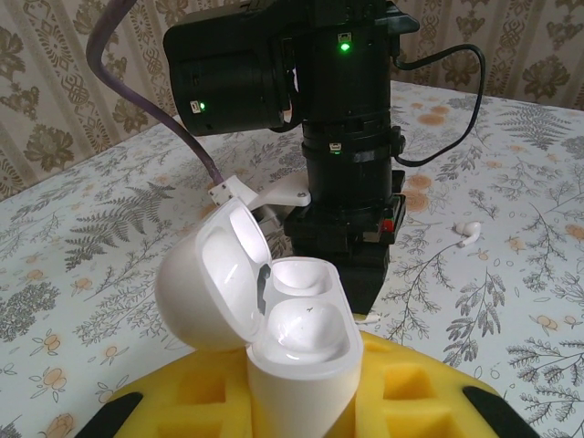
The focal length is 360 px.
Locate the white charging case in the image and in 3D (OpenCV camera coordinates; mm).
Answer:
[306,350], at (2, 23, 62)

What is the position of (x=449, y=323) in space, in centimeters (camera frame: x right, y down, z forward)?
(12.4, 8.3, 28.3)

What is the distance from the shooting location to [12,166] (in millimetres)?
493

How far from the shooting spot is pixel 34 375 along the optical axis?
0.894ft

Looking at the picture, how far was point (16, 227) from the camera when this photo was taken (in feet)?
1.371

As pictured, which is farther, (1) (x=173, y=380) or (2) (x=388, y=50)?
(2) (x=388, y=50)

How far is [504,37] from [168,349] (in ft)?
2.278

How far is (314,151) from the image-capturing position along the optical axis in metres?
0.223

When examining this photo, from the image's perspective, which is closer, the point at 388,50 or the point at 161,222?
the point at 388,50

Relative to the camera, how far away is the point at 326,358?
60 mm

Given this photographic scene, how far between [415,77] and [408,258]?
20.89 inches

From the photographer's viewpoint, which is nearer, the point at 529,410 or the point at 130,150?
the point at 529,410

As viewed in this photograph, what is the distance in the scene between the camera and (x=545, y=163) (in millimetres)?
442

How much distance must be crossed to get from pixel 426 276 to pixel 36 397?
0.326 meters

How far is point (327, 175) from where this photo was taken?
22.5cm

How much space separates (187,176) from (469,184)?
0.357 m

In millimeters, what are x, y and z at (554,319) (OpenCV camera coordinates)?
(205, 79, 279)

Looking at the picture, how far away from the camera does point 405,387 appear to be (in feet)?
0.226
